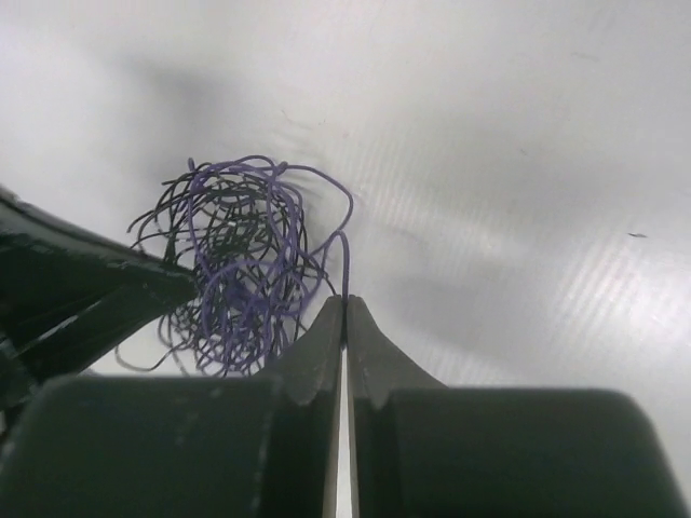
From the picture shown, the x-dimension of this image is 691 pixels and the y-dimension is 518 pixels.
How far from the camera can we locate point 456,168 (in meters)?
0.208

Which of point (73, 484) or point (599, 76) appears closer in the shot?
point (73, 484)

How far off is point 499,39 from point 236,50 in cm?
15.1

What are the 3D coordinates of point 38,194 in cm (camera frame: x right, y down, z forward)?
(-23.8, -5.0, 31.9)

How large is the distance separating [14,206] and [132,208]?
14.5 cm

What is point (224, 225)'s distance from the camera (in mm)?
245

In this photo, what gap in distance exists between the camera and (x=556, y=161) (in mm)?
192

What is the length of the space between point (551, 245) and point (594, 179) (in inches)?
1.34

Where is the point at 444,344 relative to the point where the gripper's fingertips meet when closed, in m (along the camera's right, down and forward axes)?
(0.050, 0.025, 0.061)

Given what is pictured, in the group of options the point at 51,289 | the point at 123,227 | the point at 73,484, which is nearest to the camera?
the point at 73,484

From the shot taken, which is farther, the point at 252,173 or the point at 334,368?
the point at 252,173

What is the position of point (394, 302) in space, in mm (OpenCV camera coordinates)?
(25, 22, 220)

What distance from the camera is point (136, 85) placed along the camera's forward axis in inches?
11.14

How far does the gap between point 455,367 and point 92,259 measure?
17.1 centimetres

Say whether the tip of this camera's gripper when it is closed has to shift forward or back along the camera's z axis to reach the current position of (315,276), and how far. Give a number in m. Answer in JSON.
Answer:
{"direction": "forward", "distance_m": 0.084}

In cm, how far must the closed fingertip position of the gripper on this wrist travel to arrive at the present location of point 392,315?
7.6

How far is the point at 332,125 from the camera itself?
23.2 centimetres

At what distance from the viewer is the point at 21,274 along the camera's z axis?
15.1cm

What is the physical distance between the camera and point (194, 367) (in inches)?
10.47

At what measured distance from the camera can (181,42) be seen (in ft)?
0.882

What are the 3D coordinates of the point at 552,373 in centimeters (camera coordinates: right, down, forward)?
(9.5, 5.3, 19.3)

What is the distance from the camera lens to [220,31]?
0.258 metres

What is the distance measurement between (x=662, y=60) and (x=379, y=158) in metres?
0.129

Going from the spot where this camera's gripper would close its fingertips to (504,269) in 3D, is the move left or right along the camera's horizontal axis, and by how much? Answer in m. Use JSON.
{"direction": "right", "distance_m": 0.077}

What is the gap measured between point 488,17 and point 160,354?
10.76 inches

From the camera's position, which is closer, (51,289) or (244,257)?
(51,289)

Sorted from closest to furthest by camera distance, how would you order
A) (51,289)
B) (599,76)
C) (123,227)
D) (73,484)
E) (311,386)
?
(73,484) < (311,386) < (51,289) < (599,76) < (123,227)
